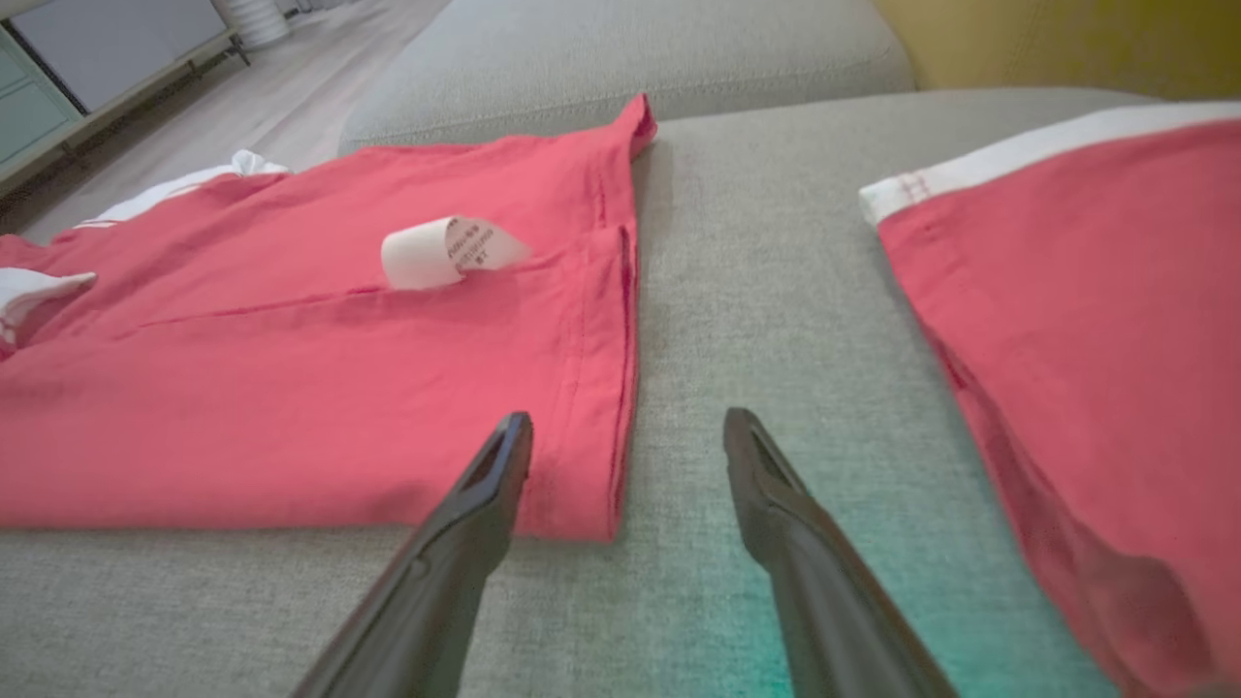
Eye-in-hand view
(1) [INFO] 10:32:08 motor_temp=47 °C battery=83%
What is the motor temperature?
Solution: 47 °C
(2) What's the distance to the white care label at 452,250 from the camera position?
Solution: 152 millimeters
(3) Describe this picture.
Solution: A two-fingered gripper is held over a grey upholstered surface with red and white garments lying on the left and right.
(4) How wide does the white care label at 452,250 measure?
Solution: 20 millimeters
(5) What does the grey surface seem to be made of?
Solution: Woven fabric
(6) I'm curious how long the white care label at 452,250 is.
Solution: 43 millimeters
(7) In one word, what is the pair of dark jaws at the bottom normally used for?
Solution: Gripping
